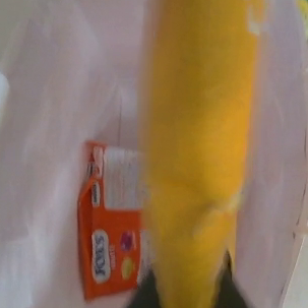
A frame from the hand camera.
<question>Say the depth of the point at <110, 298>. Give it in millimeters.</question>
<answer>351 millimeters.</answer>
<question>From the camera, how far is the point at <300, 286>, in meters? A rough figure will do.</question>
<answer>0.41 meters.</answer>
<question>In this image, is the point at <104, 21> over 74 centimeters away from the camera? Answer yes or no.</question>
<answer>No.</answer>
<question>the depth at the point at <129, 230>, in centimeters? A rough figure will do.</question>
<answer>37 centimeters.</answer>
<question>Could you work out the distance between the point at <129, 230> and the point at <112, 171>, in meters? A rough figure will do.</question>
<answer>0.06 meters.</answer>
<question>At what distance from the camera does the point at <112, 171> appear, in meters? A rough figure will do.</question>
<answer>0.37 meters.</answer>
